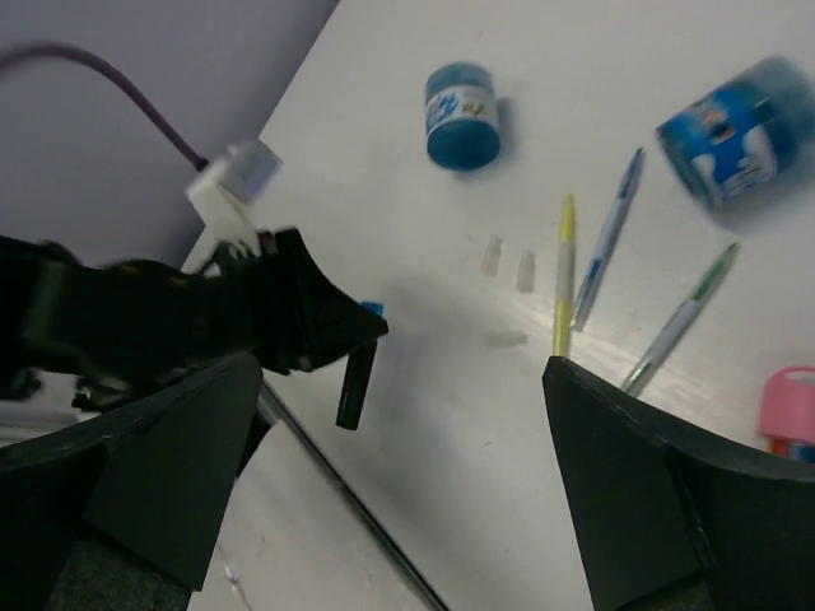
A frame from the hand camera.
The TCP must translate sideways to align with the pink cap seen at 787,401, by 192 mm to the right.
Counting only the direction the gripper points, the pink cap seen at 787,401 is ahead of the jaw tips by 42 mm.
